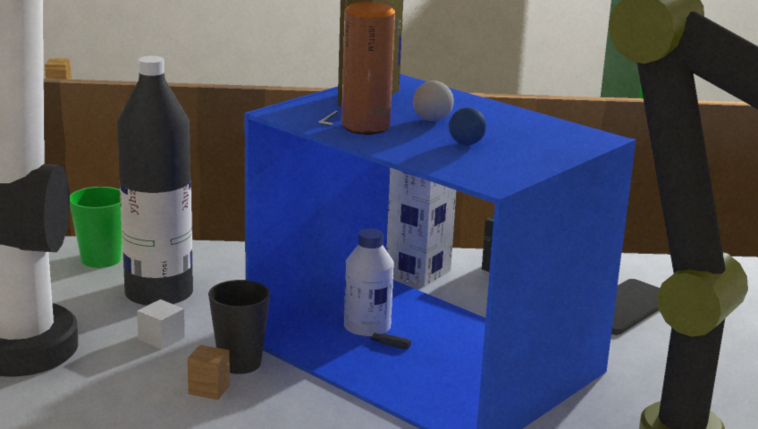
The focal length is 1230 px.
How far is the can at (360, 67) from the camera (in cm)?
128.0
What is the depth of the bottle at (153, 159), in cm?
156.0
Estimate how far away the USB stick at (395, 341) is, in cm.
153.8
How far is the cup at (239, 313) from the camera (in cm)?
142.6
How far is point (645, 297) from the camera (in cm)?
162.8
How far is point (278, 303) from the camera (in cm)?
150.8
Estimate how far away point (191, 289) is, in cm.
160.0
